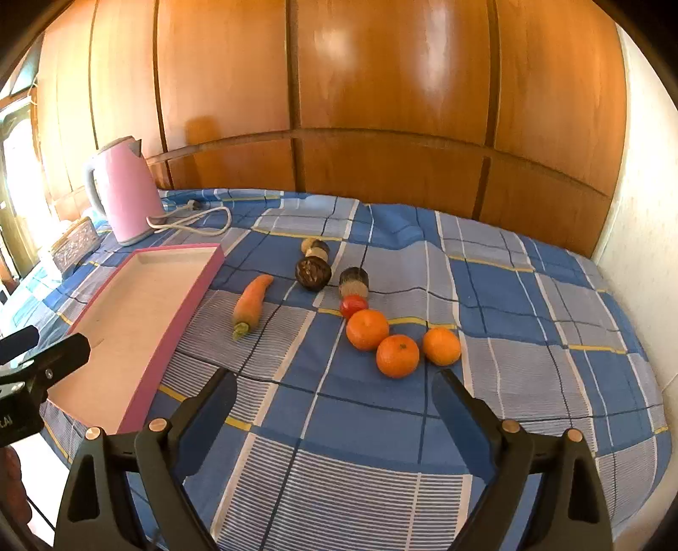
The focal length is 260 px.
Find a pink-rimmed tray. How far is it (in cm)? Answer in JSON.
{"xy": [186, 296], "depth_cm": 26.8}
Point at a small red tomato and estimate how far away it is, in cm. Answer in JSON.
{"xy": [353, 305], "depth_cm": 27.8}
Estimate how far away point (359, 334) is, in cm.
24.2
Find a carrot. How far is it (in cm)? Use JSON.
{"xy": [251, 304], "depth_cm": 27.5}
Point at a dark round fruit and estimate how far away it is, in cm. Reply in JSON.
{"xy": [313, 274], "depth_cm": 31.4}
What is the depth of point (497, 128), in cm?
34.9
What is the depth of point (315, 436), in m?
0.183
